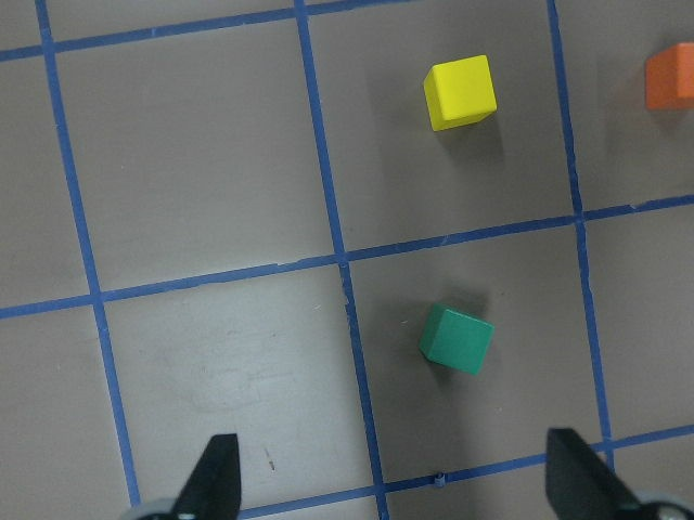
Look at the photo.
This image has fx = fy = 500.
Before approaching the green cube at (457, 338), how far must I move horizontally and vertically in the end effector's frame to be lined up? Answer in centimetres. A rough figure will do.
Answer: 8 centimetres right / 4 centimetres down.
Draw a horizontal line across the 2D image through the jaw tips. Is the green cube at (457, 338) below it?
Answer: No.
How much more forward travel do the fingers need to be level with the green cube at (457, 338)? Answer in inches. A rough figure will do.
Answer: 11 inches forward.
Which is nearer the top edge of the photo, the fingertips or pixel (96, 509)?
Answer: The fingertips.
